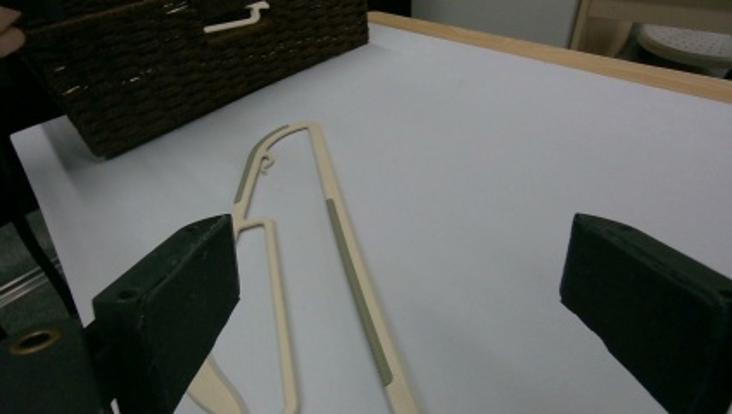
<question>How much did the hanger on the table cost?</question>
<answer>Can't tell from the photo</answer>
<question>Along the viewing direction, how far away is the basket at (190, 69) in inches?</question>
<answer>approximately 15.5 inches</answer>
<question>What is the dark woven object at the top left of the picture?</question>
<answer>A basket</answer>
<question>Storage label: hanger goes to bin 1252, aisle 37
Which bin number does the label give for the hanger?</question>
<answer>The label says the hanger goes to bin 1252.</answer>
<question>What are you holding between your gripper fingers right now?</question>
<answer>Nothing, the gripper is open</answer>
